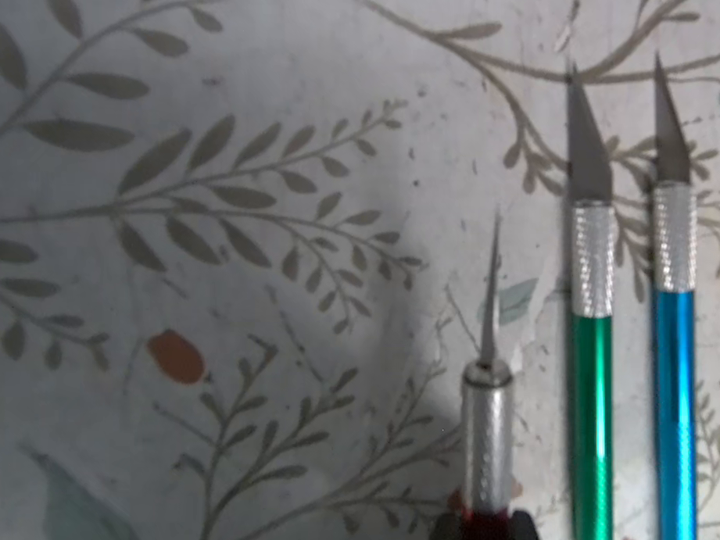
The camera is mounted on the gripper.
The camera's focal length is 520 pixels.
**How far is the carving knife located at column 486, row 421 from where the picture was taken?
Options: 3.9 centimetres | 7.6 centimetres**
7.6 centimetres

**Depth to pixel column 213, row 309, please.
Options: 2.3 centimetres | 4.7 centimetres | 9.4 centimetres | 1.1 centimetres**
9.4 centimetres

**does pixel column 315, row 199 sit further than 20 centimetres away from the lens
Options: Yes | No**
No

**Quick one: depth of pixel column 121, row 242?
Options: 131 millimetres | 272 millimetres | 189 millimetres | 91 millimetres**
91 millimetres

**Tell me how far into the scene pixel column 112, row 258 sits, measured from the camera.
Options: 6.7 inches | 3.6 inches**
3.6 inches

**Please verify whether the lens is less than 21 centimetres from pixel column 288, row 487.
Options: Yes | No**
Yes

